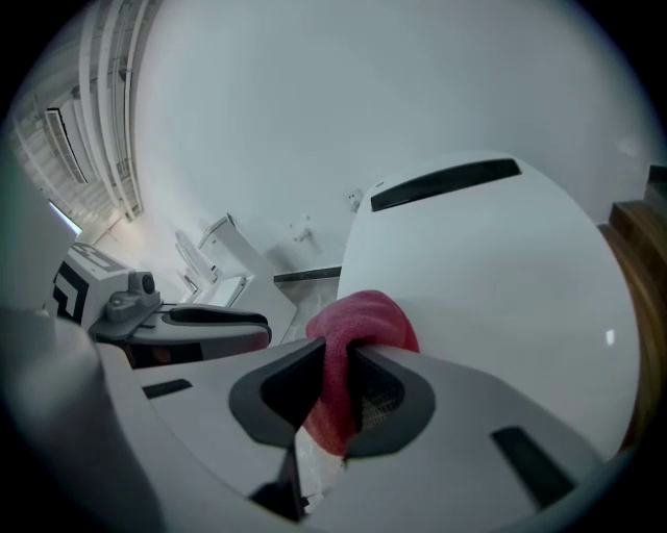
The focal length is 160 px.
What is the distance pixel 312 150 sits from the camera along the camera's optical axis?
0.54m

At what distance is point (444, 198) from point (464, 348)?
0.736 feet

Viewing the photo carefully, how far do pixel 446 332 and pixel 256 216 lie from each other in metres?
1.06

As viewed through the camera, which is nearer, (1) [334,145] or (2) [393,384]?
(2) [393,384]

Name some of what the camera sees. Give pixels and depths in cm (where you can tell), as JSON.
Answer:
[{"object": "pink cloth", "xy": [365, 324], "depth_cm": 9.7}, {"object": "lid", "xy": [499, 271]}]

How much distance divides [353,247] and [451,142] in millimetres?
493

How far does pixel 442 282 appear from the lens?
0.489 ft

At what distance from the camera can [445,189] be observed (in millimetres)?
220

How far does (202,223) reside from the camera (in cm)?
125.6

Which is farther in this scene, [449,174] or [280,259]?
[280,259]

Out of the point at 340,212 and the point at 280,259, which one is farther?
the point at 280,259

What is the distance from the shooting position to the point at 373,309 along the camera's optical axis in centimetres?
11.3

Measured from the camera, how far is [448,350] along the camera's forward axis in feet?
0.35

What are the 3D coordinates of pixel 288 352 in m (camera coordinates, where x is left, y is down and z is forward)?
(0.025, 0.048, 0.077)

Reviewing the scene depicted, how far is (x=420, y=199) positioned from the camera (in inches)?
9.66

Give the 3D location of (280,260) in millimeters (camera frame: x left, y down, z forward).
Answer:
(415, -24, 1173)

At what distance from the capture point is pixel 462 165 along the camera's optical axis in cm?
20.6

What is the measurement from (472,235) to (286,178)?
75.1 cm
